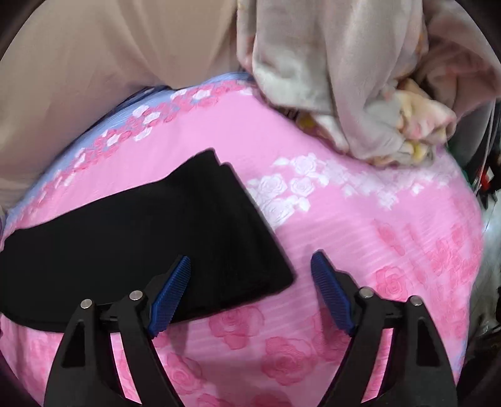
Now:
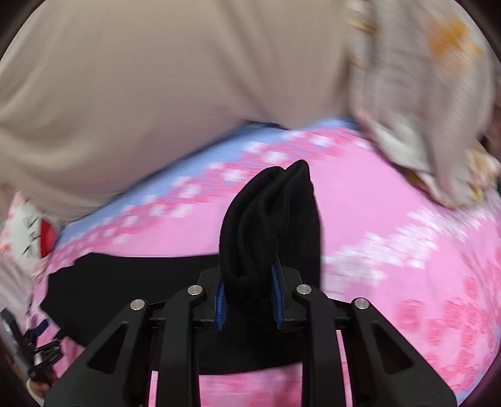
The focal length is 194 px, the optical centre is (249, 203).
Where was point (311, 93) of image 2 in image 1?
[197, 48]
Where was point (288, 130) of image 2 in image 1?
[176, 90]
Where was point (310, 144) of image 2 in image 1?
[189, 100]
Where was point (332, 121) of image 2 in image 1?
[222, 76]
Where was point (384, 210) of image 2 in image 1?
[235, 156]
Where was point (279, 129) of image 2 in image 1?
[169, 90]
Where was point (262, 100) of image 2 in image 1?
[147, 63]
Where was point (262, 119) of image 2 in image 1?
[152, 82]
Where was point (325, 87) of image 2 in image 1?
[213, 40]
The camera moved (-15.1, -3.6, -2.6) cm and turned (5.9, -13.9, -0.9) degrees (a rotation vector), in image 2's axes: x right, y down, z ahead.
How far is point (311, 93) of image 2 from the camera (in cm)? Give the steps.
In image 1: (197, 48)
Lens distortion: too large to triangulate
Estimated depth ≈ 33.7 cm
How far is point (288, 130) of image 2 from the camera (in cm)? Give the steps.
In image 1: (176, 90)
Lens distortion: too large to triangulate
Estimated depth ≈ 41.7 cm
